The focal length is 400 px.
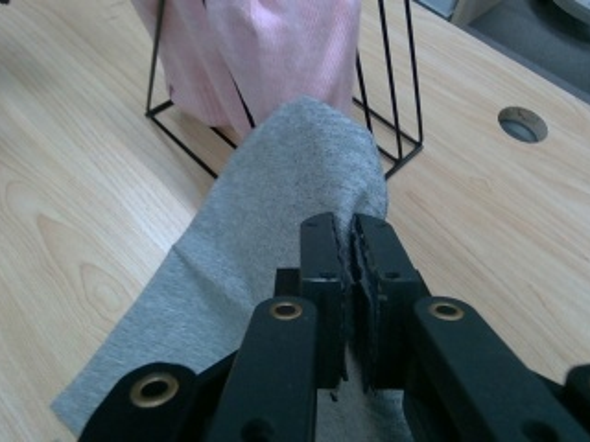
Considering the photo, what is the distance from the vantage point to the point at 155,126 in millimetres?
353

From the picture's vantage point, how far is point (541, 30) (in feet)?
4.93

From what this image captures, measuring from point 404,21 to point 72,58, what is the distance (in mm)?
359

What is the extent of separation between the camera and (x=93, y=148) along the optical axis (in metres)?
0.34

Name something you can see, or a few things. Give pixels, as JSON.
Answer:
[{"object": "wire rack", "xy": [380, 91]}]

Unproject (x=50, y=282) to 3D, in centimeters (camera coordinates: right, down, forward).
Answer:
(-16.4, 4.2, 27.4)

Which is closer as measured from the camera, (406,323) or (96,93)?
(406,323)

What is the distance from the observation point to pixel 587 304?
0.29 meters

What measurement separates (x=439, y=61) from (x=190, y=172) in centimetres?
29.1

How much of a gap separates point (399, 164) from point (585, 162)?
0.18 metres

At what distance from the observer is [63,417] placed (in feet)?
0.74

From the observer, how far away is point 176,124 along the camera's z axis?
355mm

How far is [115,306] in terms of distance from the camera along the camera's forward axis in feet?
0.88

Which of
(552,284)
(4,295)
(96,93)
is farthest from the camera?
(96,93)

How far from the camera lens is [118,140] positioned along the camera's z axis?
0.34 m

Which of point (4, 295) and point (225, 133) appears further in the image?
point (225, 133)

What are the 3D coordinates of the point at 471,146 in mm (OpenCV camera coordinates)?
(163, -69, 364)

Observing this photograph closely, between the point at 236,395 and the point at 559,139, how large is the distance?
42.9cm
